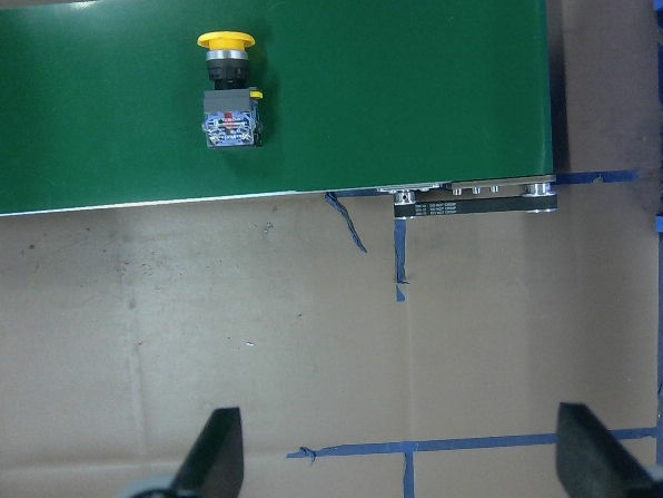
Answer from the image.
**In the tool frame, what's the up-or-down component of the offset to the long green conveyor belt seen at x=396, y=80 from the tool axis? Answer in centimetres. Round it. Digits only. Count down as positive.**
-14

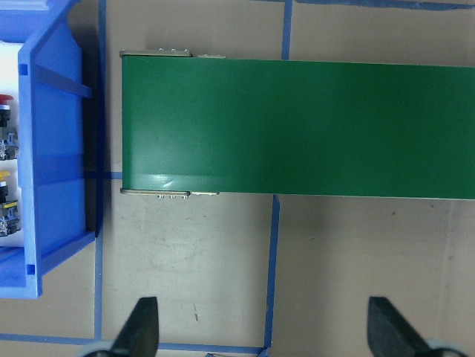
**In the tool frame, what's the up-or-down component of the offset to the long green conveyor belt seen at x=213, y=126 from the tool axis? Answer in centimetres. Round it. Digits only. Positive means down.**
-9

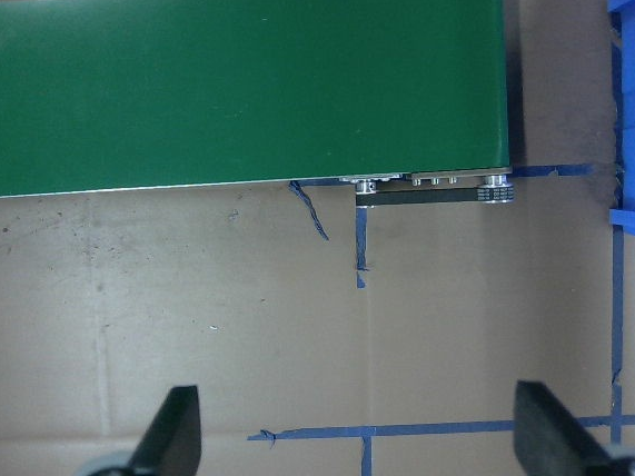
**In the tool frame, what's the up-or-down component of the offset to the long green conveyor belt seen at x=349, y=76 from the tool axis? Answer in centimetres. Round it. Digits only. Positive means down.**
-13

